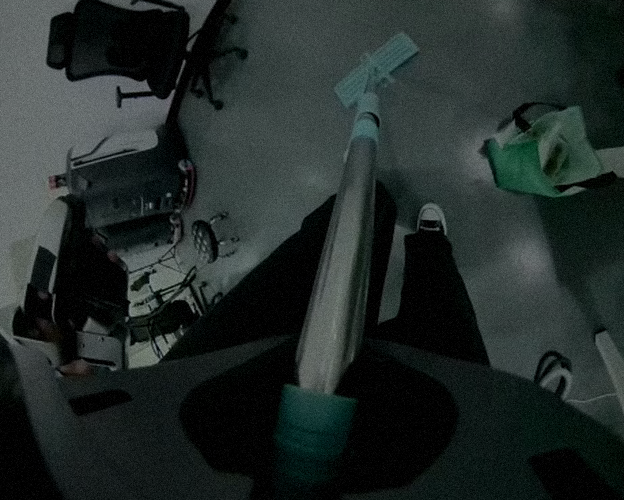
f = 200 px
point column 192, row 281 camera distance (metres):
2.7
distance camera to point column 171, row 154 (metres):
1.5
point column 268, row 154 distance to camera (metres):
1.1
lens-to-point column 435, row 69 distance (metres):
0.5
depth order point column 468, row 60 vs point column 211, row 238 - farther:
point column 211, row 238
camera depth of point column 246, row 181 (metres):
1.2
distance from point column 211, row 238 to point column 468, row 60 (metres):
1.7
